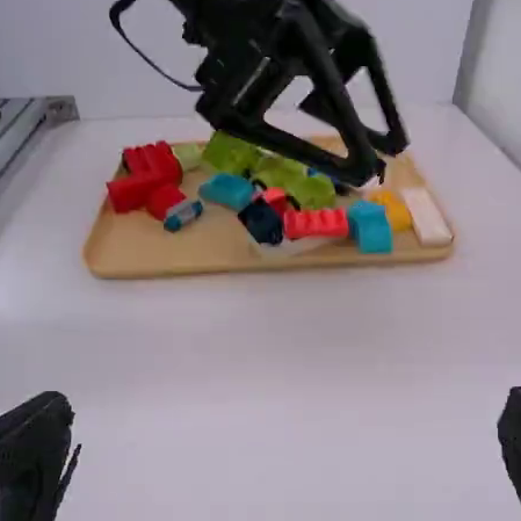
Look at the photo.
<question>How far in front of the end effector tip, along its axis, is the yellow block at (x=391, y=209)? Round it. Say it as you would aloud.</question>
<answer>thirty-nine centimetres</answer>
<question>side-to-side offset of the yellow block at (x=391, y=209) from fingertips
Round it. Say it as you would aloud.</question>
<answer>eleven centimetres to the right</answer>
